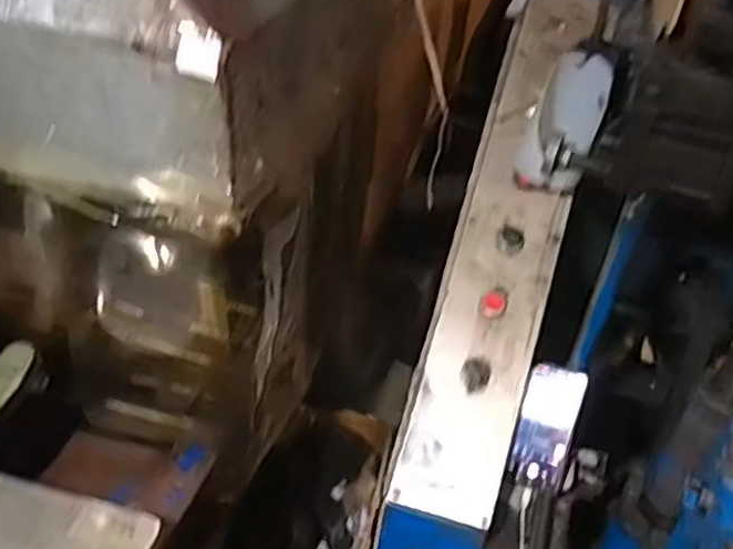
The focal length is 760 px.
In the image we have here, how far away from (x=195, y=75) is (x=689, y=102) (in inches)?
18.00

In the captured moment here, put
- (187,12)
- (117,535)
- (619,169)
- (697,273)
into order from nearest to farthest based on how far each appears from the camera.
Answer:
(187,12)
(117,535)
(619,169)
(697,273)

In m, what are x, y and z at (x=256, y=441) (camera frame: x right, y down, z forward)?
(-0.127, 0.192, 0.876)

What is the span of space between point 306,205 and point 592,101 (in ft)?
1.264

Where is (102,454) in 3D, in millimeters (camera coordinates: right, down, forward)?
(-309, 211, 892)

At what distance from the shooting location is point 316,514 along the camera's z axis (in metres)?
1.221

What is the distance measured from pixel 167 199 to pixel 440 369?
1.416 feet

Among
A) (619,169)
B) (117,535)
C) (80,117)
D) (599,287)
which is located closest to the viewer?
(80,117)

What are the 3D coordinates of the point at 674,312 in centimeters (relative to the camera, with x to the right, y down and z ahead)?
(45.5, 5.7, 111.8)

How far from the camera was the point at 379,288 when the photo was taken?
1.652 metres

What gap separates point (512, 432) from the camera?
36.28 inches

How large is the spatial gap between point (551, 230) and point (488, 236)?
80mm

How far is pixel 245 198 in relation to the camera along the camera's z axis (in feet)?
2.151

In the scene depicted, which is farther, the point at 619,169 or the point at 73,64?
the point at 619,169

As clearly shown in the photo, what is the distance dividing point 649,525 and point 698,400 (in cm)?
21.1

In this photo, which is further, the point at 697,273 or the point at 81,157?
the point at 697,273

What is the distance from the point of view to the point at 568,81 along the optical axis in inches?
36.75

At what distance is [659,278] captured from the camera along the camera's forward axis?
1.100 metres

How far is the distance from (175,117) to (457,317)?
481 millimetres

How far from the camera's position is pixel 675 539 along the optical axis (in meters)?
0.818

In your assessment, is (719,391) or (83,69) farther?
(719,391)

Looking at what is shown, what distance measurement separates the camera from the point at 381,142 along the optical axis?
120.7cm

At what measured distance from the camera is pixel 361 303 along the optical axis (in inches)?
63.62
